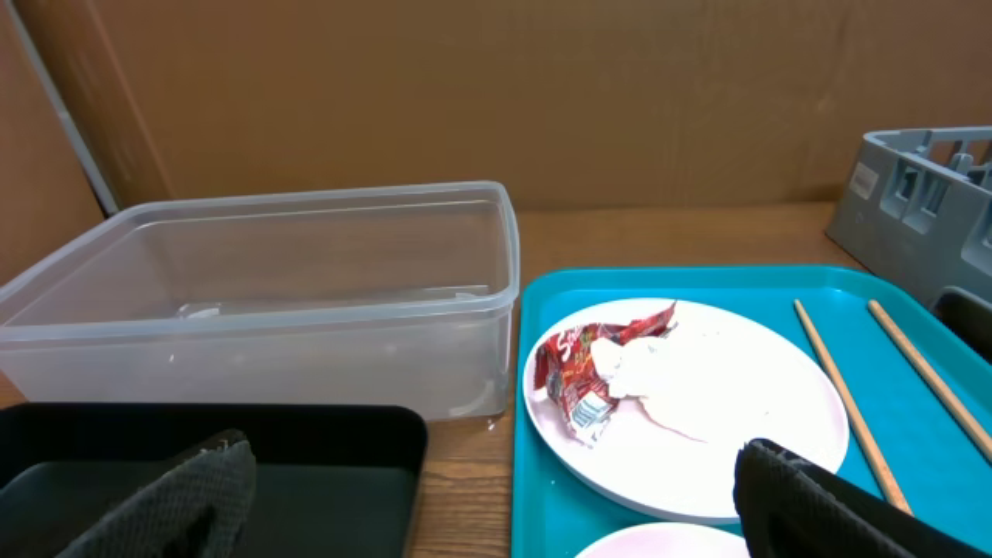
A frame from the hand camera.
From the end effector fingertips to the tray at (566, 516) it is 19.5 cm.
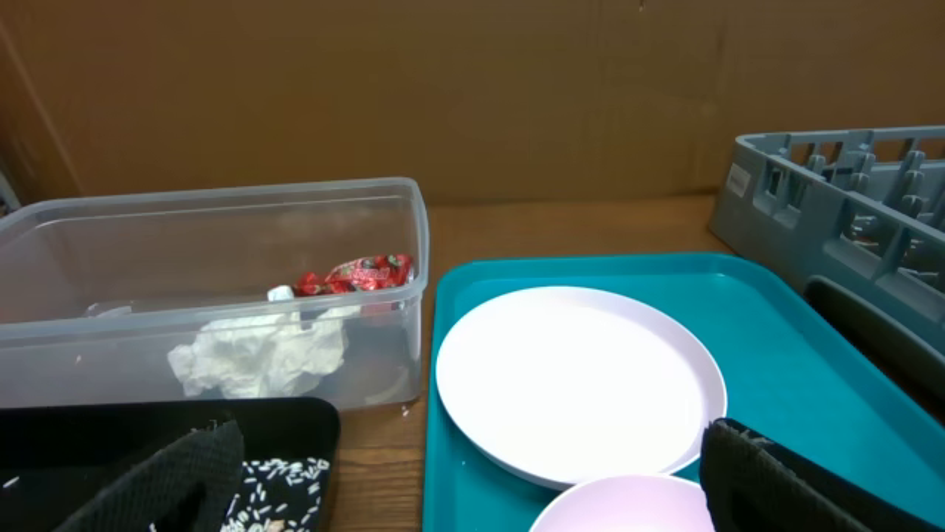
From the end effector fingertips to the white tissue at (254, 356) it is 22.4 cm.
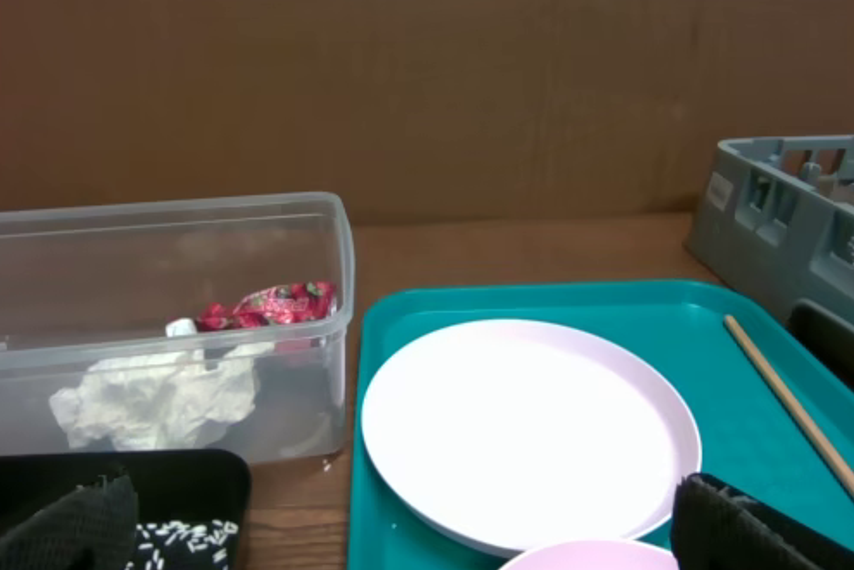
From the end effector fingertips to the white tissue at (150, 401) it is 22.3 cm.
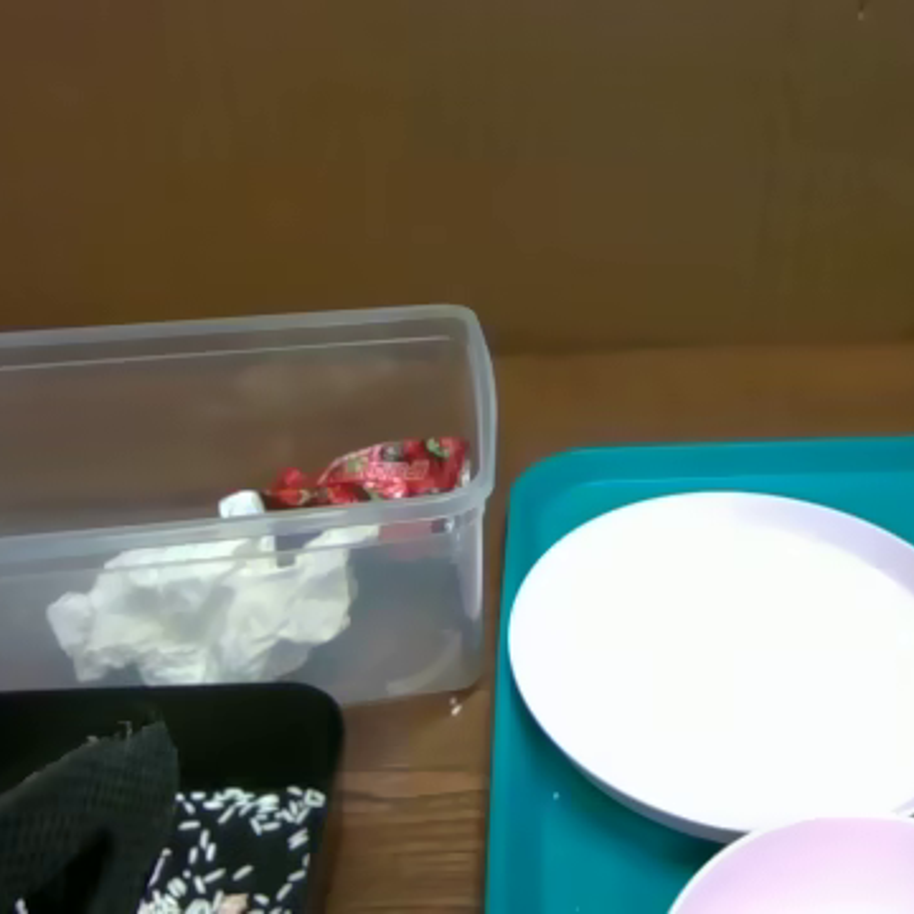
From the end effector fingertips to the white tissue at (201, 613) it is 22.3 cm.
